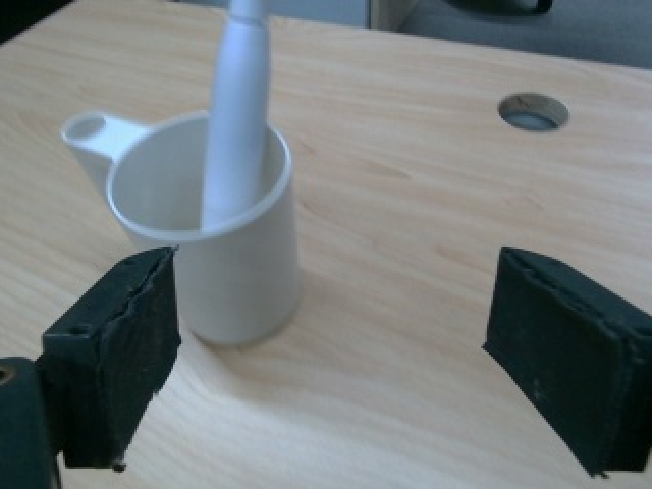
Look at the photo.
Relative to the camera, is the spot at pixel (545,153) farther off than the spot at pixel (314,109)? No
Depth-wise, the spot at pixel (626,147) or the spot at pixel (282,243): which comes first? The spot at pixel (282,243)
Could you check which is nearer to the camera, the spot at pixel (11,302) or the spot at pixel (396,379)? The spot at pixel (396,379)
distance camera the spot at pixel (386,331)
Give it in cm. About 23.7 centimetres
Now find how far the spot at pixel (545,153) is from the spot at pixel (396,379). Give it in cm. About 19.8 centimetres
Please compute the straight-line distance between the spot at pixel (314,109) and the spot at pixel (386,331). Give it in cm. About 20.6 centimetres
